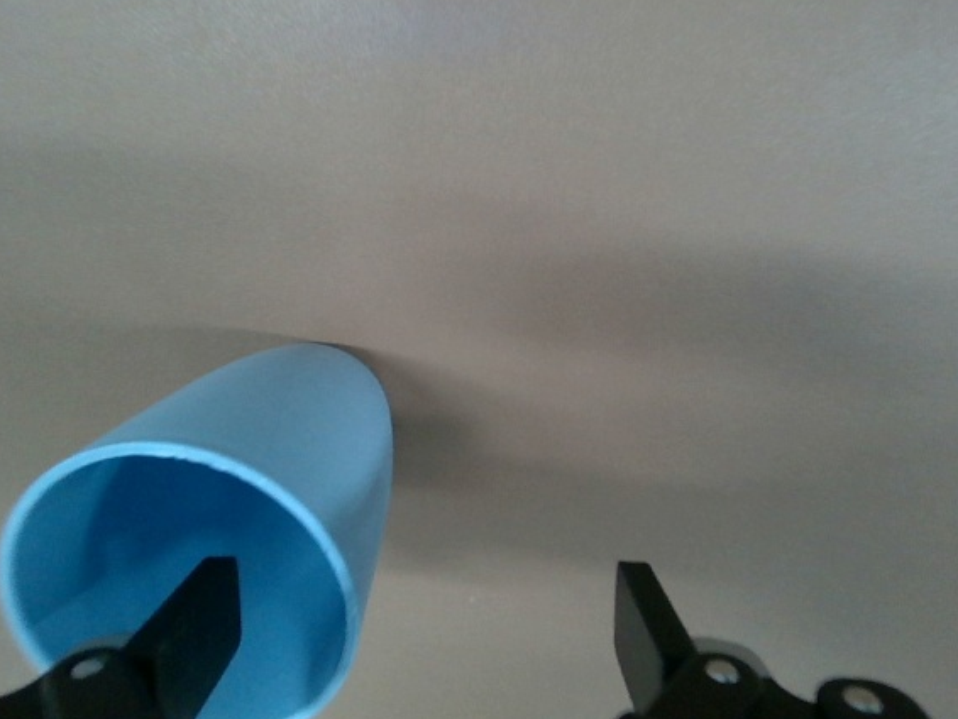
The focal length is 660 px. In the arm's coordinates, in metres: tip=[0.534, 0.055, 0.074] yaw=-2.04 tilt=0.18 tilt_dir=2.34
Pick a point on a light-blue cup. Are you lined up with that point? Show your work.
Light-blue cup: at (259, 464)
Where the gripper would land: (456, 442)
Error right in the picture ≈ -0.032 m
Error up in the picture ≈ 0.042 m (measured parallel to the ground, though from here the point appears below the landing spot)
Picture right, in the arm's axes = (cos(yaw), sin(yaw)) = (cos(-2.04), sin(-2.04)) = (-0.452, -0.892)
Picture up, in the arm's axes = (-sin(yaw), cos(yaw)) = (0.892, -0.452)
Move = error right * picture right + error up * picture up = -0.032 * (-0.452, -0.892) + 0.042 * (0.892, -0.452) = (0.052, 0.010) m
Goal = tip + move = (0.534, 0.055) + (0.052, 0.010) = (0.586, 0.065) m
Distance to move = sqrt(0.052^2 + 0.010^2) = 0.053 m
Lined up (within 0.02 m)? 0.053 >= 0.02, so no
